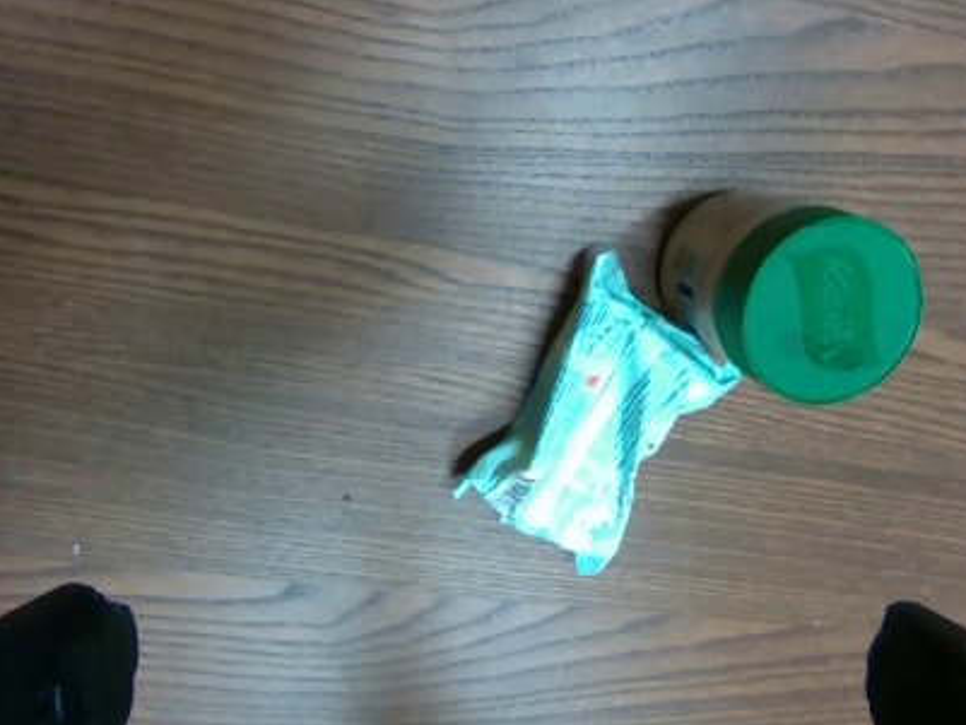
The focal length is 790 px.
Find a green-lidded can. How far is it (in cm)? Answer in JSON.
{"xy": [793, 285], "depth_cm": 25.4}
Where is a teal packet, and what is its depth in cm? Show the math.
Pixel: (632, 374)
Opposite edges: (533, 536), (666, 320)
Size in pixels = √((666 − 533)² + (536 − 320)²) = 254 px
Physical size ≈ 10.9 cm
Distance from the camera = focal length × physical size ÷ size in pixels = 790 × 10.9 ÷ 254 = 33.9 cm
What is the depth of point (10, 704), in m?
0.076
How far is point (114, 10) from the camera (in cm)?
28.0
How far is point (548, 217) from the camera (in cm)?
32.2
